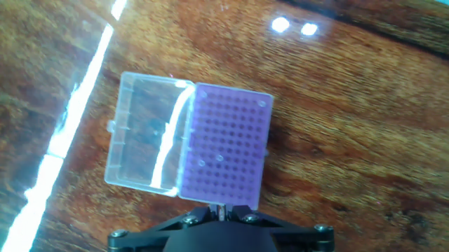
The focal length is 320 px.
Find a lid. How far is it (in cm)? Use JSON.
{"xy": [147, 126], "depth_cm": 37.8}
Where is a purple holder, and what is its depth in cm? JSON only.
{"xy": [231, 113], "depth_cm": 33.3}
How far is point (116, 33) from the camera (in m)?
0.386
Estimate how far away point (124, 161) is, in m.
0.377
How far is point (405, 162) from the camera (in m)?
0.371
